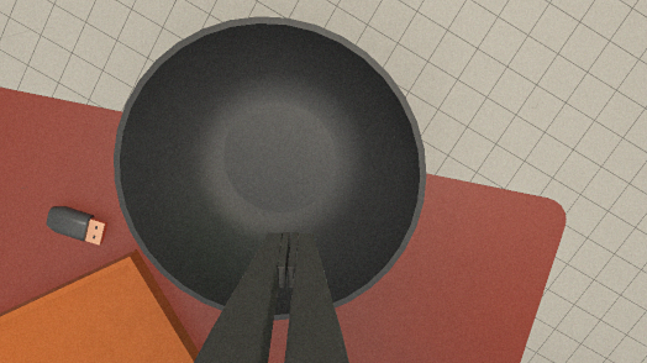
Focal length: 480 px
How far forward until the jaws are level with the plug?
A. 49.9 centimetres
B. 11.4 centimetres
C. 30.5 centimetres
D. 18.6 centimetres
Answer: B
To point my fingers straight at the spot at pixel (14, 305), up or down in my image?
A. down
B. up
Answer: A
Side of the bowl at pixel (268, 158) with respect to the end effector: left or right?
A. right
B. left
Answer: B
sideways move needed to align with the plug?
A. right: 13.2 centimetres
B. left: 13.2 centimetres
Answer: B
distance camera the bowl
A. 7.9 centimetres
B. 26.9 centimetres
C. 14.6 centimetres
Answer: B
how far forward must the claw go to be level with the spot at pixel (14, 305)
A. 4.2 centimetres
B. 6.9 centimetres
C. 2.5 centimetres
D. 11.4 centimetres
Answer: D
